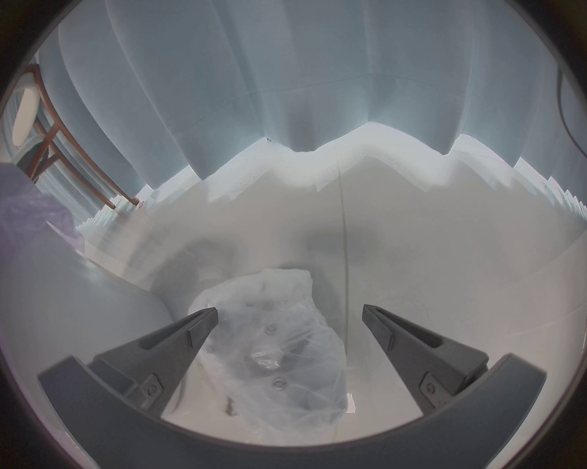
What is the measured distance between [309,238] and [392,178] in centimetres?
13.5

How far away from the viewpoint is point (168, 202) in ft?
1.02

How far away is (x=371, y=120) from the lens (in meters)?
0.22

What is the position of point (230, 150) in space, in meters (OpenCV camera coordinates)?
(-0.105, -0.141, 0.233)

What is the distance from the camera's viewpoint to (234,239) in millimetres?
193

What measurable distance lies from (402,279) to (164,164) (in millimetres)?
480

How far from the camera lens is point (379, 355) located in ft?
0.32

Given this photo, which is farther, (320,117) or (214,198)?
(214,198)

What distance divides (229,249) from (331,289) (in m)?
0.13

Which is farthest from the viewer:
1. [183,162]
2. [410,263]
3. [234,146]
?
[183,162]

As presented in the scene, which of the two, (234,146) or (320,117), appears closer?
(320,117)

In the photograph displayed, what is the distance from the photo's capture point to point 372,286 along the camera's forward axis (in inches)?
4.92

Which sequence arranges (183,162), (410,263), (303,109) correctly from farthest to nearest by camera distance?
(183,162) → (303,109) → (410,263)

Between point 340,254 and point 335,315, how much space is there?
5.6 centimetres

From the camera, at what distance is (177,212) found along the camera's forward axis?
0.891 feet

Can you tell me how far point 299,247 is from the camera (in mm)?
162

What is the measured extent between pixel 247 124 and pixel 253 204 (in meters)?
0.14

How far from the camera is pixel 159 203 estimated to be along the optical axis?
0.33 meters

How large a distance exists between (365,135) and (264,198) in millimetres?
215

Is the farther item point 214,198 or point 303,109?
point 214,198

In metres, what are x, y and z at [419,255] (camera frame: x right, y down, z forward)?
(0.121, 0.019, 0.125)

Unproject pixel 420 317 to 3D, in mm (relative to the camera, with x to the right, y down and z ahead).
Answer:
(108, 70, 100)

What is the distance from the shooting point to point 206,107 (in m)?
0.17
